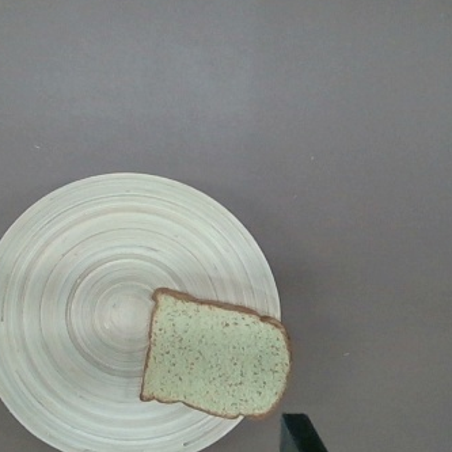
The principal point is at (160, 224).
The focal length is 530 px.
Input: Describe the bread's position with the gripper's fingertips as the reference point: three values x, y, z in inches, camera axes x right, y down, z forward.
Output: (2.6, 2.6, 13.9)
